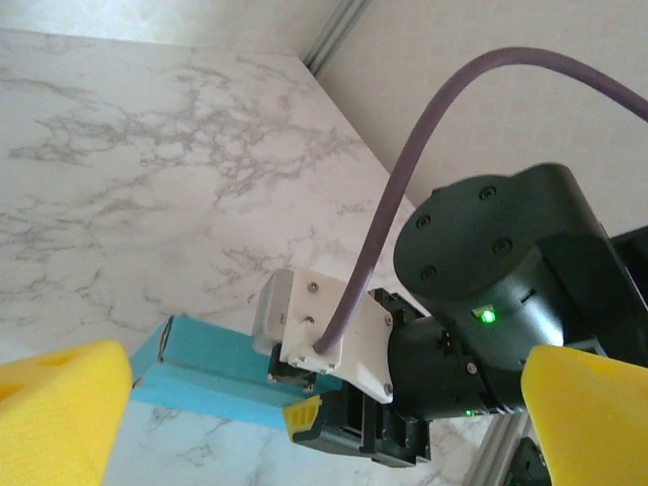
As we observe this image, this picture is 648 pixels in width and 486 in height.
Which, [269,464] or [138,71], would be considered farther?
[138,71]

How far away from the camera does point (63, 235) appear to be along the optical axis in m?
0.350

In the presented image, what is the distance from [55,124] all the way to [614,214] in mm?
750

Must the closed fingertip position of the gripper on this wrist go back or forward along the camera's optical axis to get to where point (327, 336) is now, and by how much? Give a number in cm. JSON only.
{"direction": "forward", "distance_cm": 8.5}

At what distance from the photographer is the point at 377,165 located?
0.743 metres

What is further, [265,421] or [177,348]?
[265,421]

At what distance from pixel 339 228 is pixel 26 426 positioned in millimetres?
522

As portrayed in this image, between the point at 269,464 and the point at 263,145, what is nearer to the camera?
the point at 269,464

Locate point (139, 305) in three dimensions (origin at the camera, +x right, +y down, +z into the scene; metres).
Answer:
(-0.165, 0.058, 0.356)

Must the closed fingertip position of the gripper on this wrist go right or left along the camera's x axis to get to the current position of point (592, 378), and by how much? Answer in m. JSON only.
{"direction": "right", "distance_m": 0.050}

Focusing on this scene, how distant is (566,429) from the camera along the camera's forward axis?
0.259 feet

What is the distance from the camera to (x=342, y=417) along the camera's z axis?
215 mm

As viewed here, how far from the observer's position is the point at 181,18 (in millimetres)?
559

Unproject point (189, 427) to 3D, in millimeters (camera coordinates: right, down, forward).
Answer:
(-109, 153, 324)

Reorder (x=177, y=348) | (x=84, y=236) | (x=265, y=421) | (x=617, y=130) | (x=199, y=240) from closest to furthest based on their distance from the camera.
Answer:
(x=177, y=348) < (x=265, y=421) < (x=84, y=236) < (x=199, y=240) < (x=617, y=130)

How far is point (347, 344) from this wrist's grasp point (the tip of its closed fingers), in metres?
0.112

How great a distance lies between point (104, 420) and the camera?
86 millimetres

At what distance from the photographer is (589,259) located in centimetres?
12.6

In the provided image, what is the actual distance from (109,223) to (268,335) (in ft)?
0.902

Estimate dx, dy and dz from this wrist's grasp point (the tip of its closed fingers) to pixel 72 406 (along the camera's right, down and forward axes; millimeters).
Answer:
(-49, 2, -20)

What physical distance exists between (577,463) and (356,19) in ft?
2.712

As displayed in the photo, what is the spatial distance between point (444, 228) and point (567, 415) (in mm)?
84

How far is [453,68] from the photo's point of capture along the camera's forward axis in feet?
2.227

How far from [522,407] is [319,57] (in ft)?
2.554

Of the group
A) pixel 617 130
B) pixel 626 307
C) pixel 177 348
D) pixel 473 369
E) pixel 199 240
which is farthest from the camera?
pixel 617 130

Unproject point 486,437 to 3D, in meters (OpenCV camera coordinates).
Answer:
(0.216, 0.259, 0.518)

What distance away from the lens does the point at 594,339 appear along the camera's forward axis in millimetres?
151
